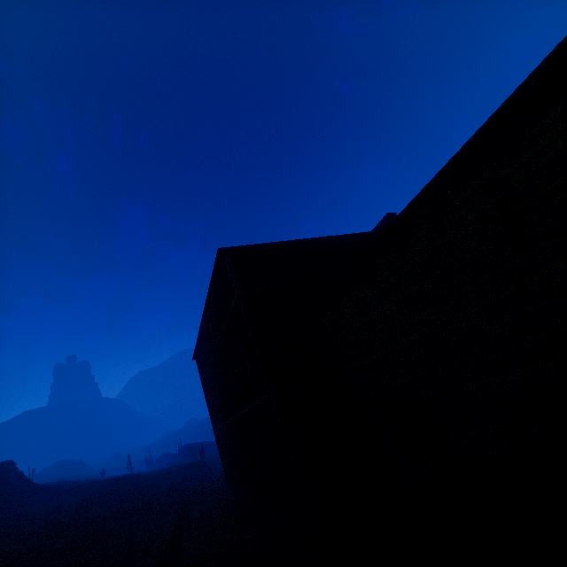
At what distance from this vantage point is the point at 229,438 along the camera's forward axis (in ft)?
58.4

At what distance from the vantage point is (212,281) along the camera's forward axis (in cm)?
1395

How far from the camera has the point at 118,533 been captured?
63.7ft

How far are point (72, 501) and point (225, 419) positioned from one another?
3098 cm

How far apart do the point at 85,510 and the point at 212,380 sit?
74.0 ft

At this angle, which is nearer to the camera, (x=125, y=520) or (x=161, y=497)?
(x=125, y=520)

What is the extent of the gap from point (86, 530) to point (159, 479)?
72.4 feet

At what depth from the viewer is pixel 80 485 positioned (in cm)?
4059

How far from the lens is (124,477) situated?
42781 mm

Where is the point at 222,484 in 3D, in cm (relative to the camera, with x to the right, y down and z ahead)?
(-651, 2151, 3039)

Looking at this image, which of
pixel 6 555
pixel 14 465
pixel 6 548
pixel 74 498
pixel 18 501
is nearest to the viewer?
pixel 6 555

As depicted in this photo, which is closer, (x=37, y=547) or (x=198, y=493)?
(x=37, y=547)

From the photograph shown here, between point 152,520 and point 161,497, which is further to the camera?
point 161,497

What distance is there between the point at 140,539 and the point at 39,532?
7.98 meters

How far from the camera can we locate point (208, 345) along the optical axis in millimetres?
18703

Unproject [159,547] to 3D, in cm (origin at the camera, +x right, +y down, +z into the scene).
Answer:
(-750, 1599, 1720)

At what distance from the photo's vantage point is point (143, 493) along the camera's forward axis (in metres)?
32.5

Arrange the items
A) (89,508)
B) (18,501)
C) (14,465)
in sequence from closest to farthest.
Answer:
(89,508), (18,501), (14,465)

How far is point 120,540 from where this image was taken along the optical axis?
18.3 metres

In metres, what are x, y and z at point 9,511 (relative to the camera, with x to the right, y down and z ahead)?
(-29.83, 24.82, 30.84)

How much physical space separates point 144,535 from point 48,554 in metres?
5.61

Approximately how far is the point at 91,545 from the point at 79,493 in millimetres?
27320

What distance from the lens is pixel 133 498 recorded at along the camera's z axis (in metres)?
31.8
